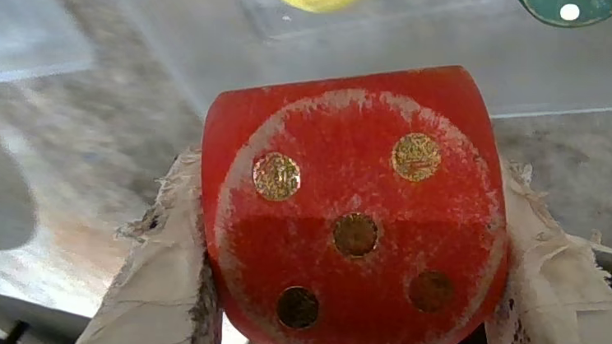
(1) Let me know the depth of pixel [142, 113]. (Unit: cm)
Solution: 49.4 cm.
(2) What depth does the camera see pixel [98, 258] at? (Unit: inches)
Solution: 31.9 in.
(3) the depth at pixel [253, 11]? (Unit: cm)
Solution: 36.4 cm.
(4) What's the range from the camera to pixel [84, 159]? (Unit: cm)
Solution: 59.8 cm.
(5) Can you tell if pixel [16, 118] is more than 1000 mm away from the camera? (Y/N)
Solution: N.
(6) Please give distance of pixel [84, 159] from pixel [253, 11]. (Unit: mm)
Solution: 332 mm.
